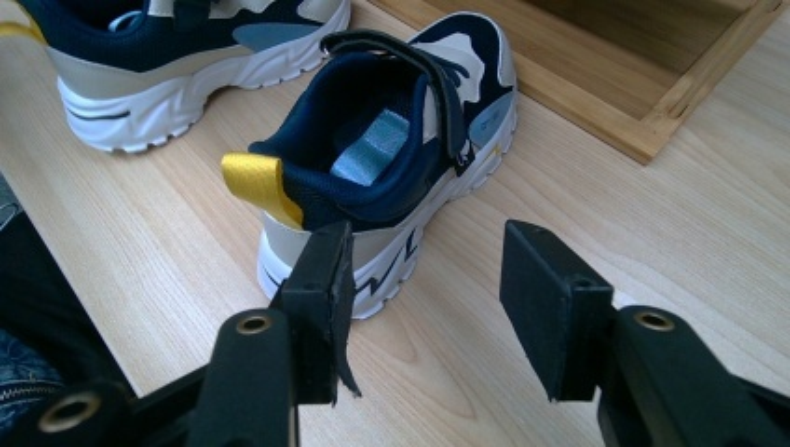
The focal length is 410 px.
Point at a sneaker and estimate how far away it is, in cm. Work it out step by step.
Position in the image: (394, 136)
Edge pixels: (304, 94), (438, 206)
Size in pixels = √((438 - 304)² + (206 - 94)²) = 175 px
Physical size ≈ 9.2 cm
Depth = focal length × physical size / size in pixels = 410 × 9.2 / 175 = 21.6 cm
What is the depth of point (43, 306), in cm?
33.1
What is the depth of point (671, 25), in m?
0.304
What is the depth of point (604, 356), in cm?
7.4
